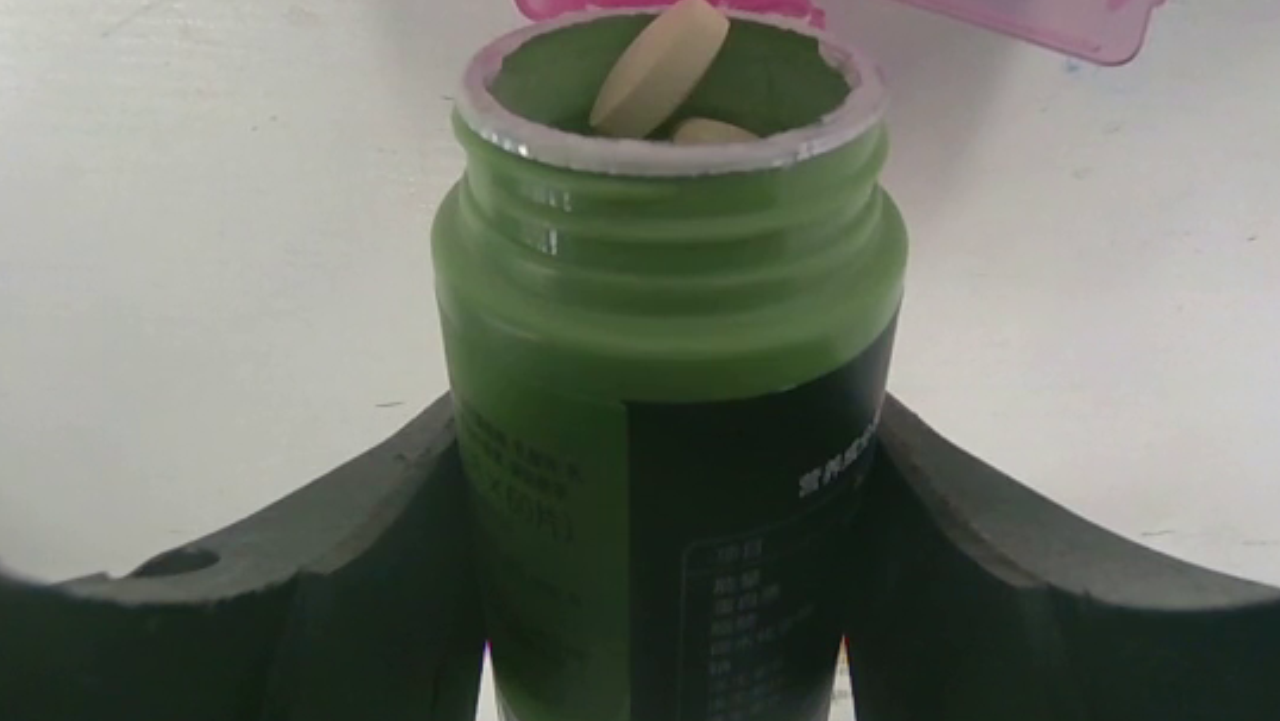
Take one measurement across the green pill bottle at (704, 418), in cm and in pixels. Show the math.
True size ≈ 4.5 cm
Opposite edges: (457, 418), (879, 418)
Apparent size = 879 - 457 = 422 px
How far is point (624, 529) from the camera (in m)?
0.092
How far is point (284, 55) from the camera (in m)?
0.152
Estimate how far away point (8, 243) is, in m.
0.185
